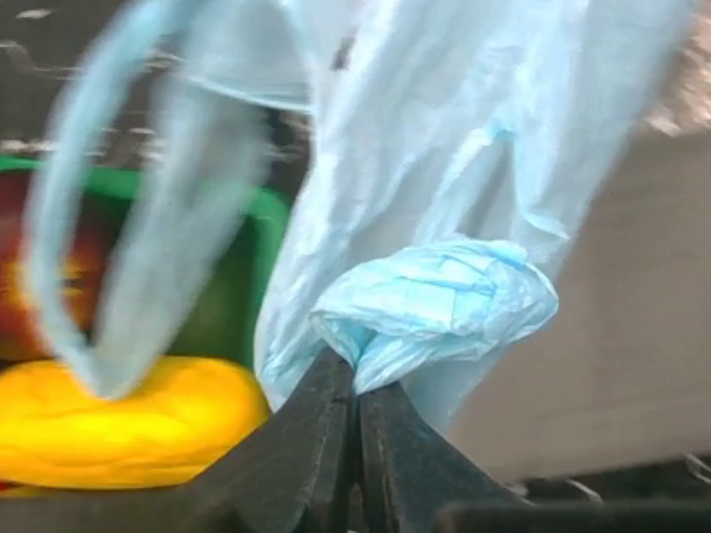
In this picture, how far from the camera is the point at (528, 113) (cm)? 14 cm
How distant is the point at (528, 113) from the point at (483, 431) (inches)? 7 in
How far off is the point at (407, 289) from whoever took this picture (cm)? 12 cm
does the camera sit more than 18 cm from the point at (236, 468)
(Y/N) N
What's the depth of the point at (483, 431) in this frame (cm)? 29 cm
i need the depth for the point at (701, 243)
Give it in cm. 27 cm
